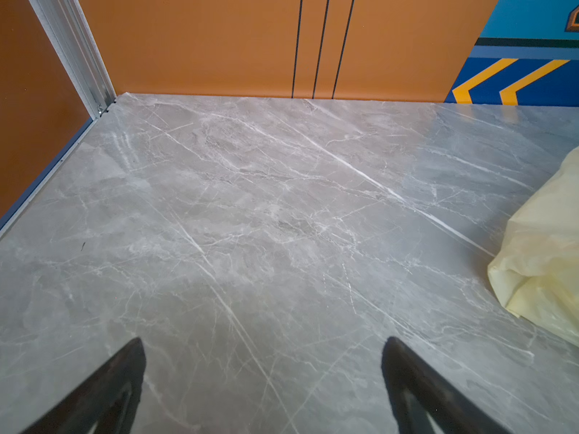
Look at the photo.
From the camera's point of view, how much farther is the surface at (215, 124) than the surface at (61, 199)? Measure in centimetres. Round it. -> Approx. 11 cm.
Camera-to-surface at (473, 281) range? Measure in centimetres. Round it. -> Approx. 22 cm.
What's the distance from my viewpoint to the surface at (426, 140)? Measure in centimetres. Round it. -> Approx. 35 cm.
